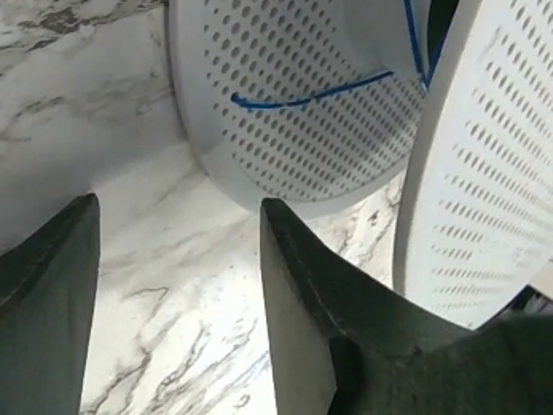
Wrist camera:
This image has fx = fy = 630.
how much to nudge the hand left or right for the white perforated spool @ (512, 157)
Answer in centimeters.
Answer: 7.0 to the right
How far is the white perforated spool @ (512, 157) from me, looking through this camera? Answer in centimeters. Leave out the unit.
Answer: 13.0
